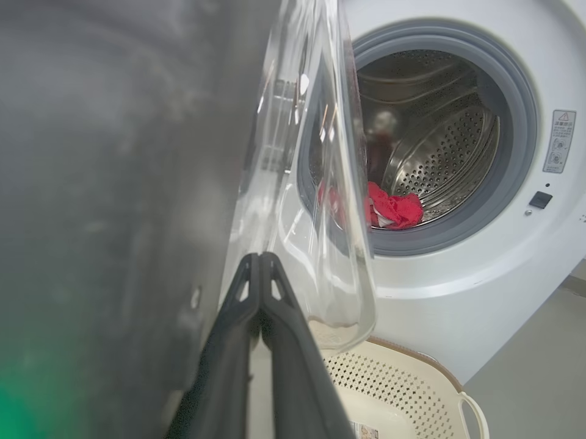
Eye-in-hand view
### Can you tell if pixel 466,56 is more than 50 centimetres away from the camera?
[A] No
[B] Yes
[A] No

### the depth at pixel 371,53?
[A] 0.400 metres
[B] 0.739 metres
[A] 0.400 metres

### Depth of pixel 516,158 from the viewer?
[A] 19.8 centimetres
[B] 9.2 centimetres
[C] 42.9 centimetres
[C] 42.9 centimetres

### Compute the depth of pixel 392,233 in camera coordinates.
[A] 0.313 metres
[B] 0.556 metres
[B] 0.556 metres

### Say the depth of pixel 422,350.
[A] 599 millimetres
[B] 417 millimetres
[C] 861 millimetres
[A] 599 millimetres

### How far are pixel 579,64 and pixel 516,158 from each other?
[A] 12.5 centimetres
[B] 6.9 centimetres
[A] 12.5 centimetres

